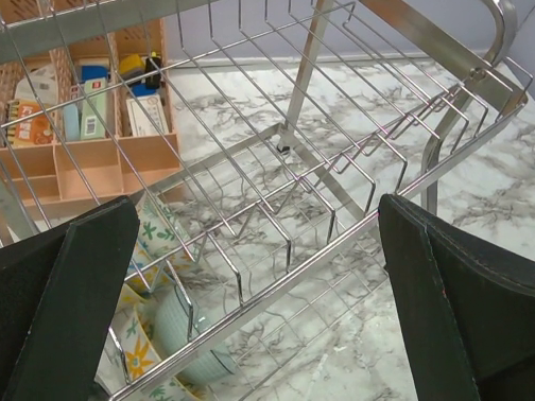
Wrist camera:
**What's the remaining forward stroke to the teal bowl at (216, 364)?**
Approximately 2.0 centimetres.

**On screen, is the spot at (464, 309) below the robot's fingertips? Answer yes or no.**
Yes.

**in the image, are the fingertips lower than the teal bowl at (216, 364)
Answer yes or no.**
No.

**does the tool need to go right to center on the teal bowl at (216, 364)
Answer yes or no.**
No.

